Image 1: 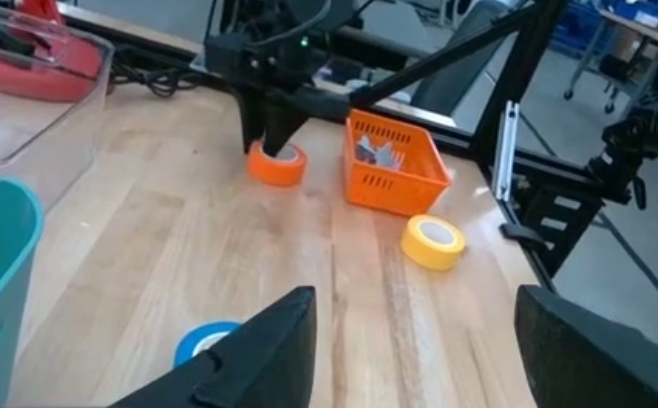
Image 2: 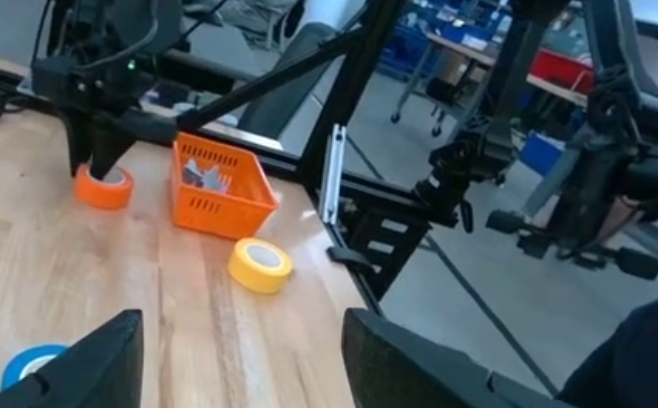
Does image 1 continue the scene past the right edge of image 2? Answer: No.
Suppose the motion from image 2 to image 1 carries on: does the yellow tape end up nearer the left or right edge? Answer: Right.
